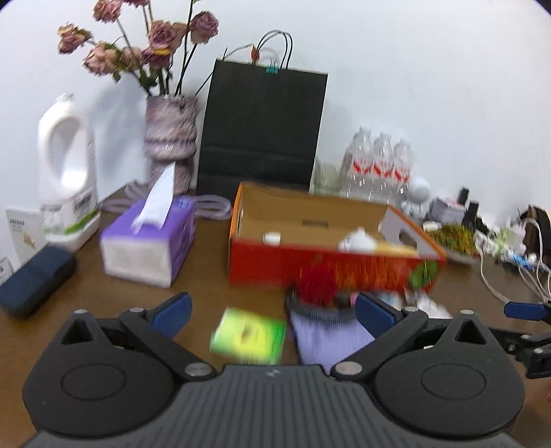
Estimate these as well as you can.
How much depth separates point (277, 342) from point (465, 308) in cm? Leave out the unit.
10.3

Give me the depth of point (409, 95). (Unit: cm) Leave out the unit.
58.7

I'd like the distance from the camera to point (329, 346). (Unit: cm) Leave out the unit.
23.5

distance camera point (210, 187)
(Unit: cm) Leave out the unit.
56.0

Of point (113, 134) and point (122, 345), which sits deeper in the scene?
point (113, 134)

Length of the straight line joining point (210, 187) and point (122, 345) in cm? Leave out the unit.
50.9

